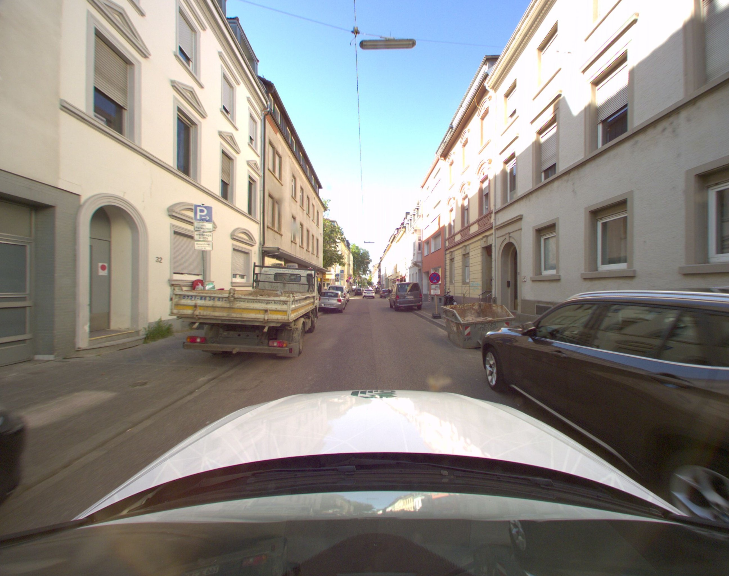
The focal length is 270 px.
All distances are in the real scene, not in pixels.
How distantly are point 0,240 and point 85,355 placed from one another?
245cm

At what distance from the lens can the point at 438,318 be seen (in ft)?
44.2

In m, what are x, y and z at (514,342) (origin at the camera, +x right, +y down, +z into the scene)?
(1.91, 0.73, 3.60)

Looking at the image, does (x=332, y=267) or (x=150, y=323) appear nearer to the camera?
(x=150, y=323)

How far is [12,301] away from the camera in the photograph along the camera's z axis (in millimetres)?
4906

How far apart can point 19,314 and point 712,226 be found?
41.9 feet

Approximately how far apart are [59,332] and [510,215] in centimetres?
1388

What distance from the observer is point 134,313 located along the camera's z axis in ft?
23.4

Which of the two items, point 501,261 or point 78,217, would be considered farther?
point 501,261

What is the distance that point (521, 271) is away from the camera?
10.5 meters

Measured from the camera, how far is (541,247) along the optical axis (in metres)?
9.61

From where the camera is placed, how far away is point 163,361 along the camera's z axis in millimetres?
5668

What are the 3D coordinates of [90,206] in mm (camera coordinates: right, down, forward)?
(-5986, -1689, 5844)

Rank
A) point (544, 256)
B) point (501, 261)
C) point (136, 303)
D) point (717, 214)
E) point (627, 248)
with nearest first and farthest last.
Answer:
point (717, 214) → point (627, 248) → point (136, 303) → point (544, 256) → point (501, 261)

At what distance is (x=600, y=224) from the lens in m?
7.26

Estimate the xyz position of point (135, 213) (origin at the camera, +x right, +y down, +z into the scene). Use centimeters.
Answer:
(-602, -184, 700)

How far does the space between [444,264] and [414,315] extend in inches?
246

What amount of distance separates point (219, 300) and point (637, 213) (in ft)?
29.2

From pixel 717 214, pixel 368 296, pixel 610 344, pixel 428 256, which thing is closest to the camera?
pixel 610 344

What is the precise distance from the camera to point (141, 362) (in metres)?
5.48

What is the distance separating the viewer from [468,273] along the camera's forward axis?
16743 millimetres

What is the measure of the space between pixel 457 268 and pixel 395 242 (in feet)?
120

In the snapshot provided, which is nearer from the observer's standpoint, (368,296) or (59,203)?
(59,203)
